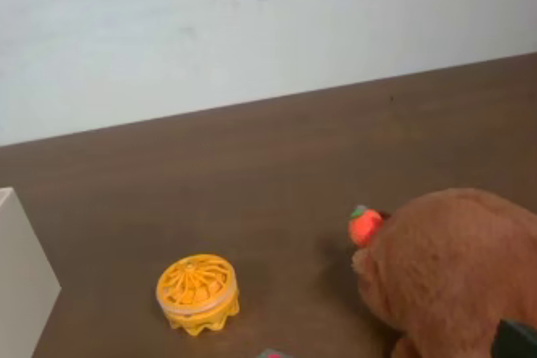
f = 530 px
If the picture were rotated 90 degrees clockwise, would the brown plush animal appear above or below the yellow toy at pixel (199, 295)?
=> below
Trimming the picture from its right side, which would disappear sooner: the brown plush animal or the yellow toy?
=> the brown plush animal
